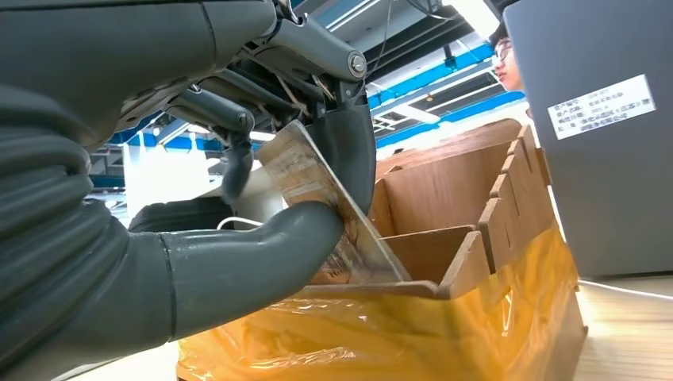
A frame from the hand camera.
1. Depth reading at the surface at (486,156)?
Looking through the camera, the surface at (486,156) is about 0.209 metres away.
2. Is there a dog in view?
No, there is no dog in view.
3. Checking: how far is the surface at (485,157) from my camera right now?
The surface at (485,157) appears at a camera distance of 0.210 metres.
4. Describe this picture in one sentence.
A dark robotic hand holds a thin, flat, brownish item by an open brown box with shiny orange-yellow plastic around its lower part, with a grey panel to the right and a person partly visible behind.
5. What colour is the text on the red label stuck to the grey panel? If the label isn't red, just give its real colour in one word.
White
